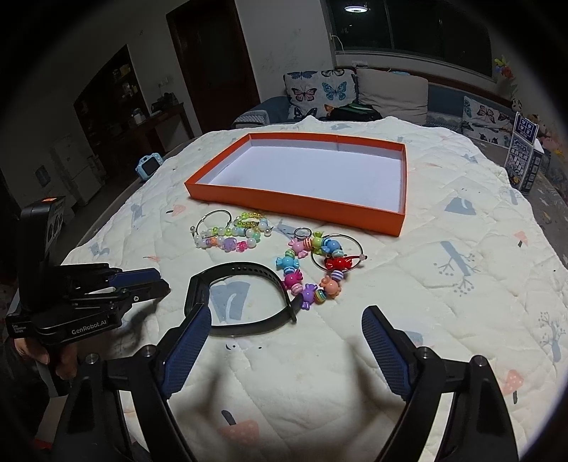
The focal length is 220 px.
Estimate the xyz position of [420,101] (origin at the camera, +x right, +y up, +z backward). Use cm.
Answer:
(109.8, 117.5, -123.0)

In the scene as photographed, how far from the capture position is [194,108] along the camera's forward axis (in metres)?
2.095

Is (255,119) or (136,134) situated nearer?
(255,119)

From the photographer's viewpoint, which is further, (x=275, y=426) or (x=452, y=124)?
(x=452, y=124)

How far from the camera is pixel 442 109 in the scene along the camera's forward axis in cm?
123.7

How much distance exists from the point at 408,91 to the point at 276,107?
109.8 cm

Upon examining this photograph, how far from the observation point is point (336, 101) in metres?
1.464

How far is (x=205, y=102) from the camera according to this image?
2.028 metres

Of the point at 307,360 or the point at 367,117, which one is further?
the point at 367,117

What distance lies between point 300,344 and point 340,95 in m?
1.886

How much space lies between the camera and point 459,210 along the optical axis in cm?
20.0

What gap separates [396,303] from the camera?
151mm

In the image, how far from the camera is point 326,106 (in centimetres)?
149.2

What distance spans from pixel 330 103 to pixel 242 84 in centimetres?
102.3

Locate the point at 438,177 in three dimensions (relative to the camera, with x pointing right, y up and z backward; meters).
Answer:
(0.225, 0.101, -0.252)

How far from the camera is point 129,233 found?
0.298m

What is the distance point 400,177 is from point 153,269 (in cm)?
33.8

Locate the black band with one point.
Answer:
(248,302)
